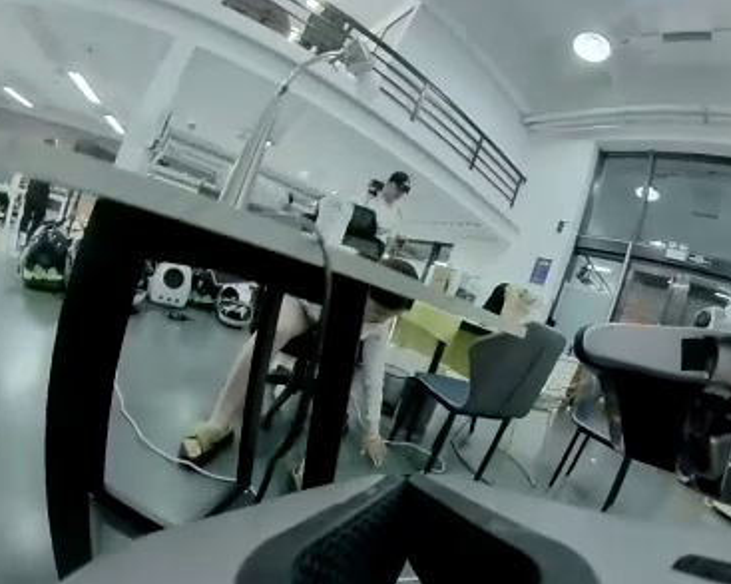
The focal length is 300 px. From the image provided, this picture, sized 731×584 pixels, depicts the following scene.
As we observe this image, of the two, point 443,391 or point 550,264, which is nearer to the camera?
point 443,391

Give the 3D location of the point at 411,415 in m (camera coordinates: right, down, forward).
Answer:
(0.255, 0.708, 1.608)

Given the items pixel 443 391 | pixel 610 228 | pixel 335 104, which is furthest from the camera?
pixel 610 228

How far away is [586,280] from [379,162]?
3.425 meters

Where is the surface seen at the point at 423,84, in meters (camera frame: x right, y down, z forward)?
(0.693, -2.771, 3.586)

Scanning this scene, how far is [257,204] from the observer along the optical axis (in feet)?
2.153

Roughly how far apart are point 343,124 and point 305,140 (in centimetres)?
98.6

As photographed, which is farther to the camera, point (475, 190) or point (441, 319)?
point (475, 190)

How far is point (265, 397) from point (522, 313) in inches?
153.50

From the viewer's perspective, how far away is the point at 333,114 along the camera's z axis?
2997 mm

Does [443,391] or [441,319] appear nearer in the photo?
[443,391]

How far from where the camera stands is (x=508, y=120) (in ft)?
14.729

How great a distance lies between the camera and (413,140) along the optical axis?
3412mm

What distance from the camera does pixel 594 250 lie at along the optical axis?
148.16 inches

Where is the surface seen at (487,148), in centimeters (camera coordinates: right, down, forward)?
(185.2, -231.4, 433.2)

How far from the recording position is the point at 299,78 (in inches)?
107.69

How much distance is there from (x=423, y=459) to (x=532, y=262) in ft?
13.209

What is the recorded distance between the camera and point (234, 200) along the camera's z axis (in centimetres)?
45.7

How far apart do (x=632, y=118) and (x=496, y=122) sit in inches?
83.06

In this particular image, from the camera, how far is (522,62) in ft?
12.740

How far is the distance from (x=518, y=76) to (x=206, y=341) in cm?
575.7

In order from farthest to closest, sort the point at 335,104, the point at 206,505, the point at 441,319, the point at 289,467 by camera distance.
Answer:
the point at 335,104 > the point at 441,319 > the point at 289,467 > the point at 206,505

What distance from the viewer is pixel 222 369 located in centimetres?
162.2
